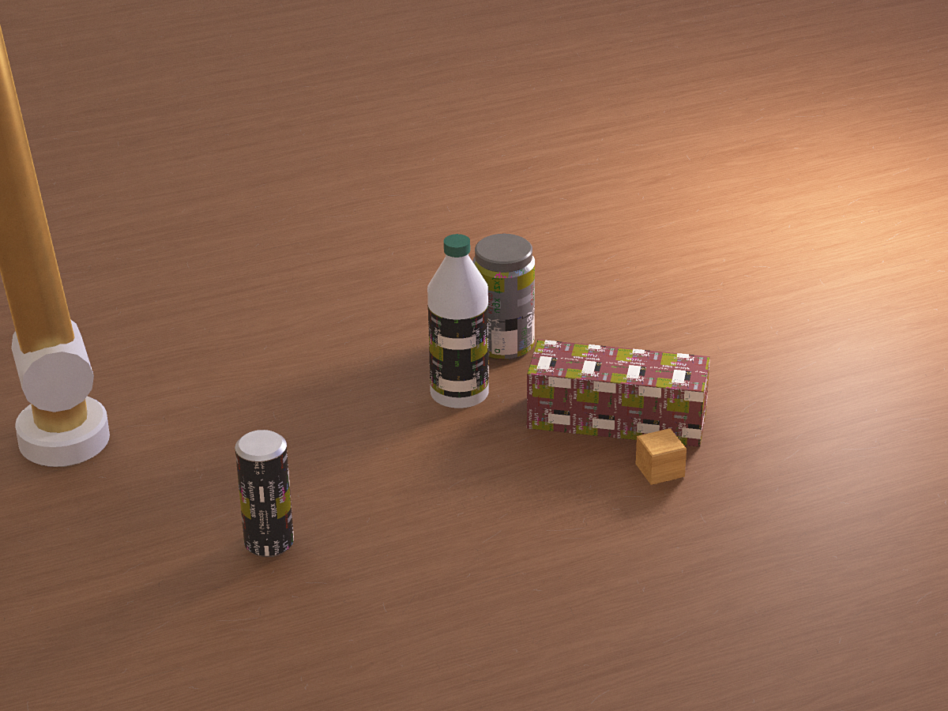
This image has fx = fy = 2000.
Depth to the bottle at [458, 329], please. Report lengths in metres. Just the number.
=> 2.28
Checking: how far is the block at [660, 456] from my camera right now, in metres? Just the number.
=> 2.19
From where this photo was taken, how far away is the box at [616, 391], in metres? Just the number.
=> 2.25
What's the distance to the can at [265, 493] from the camera position, in metres? Just the number.
=> 2.06
From the block at [660, 456], how far is the point at [623, 557], in metres? Just the number.
=> 0.14
What distance is the point at [766, 408] from the camera at, in metres? Just the number.
=> 2.33
At what distance from the camera does the point at [171, 197] appear, in metres? Just the number.
=> 2.76
Quick one: depth of the point at [478, 314], in metres? Just the number.
=> 2.28
